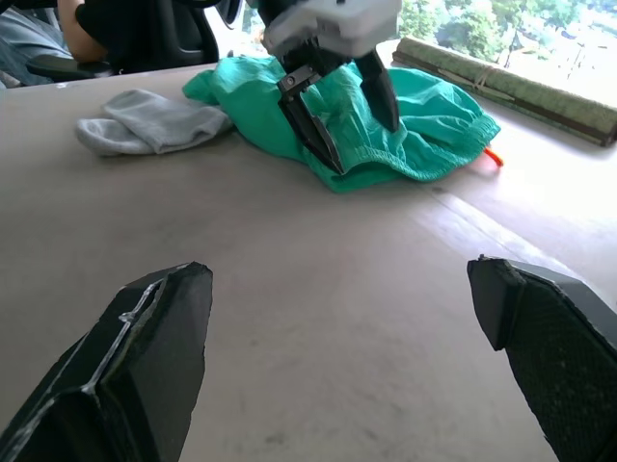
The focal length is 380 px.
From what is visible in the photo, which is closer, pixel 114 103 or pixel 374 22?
pixel 374 22

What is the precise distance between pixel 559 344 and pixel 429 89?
396mm

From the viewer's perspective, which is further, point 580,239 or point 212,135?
point 212,135

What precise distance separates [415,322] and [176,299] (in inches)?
6.19

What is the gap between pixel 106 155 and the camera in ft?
1.110

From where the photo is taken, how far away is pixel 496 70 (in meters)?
0.493

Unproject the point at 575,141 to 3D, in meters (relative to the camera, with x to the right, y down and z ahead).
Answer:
(0.298, -0.098, 0.414)

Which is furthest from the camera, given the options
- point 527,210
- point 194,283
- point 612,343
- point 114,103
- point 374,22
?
point 114,103

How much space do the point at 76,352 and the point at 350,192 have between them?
0.259 meters

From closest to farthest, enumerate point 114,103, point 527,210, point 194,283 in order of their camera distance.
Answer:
1. point 194,283
2. point 527,210
3. point 114,103

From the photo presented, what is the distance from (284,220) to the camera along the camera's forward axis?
271 millimetres

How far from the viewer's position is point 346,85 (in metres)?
0.351

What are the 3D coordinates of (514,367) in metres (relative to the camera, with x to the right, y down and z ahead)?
(0.047, 0.031, 0.084)

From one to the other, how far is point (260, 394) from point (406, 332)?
0.080 m

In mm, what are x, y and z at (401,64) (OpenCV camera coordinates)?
(156, -276, 627)

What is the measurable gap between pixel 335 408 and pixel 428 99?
1.087ft

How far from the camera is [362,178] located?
1.026 feet

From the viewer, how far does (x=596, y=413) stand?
0.199 ft

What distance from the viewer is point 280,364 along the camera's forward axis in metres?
0.186

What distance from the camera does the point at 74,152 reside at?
34.0cm

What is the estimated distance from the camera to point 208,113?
0.362m

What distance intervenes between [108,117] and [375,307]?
35.2 centimetres

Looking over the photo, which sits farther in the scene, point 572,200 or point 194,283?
point 572,200
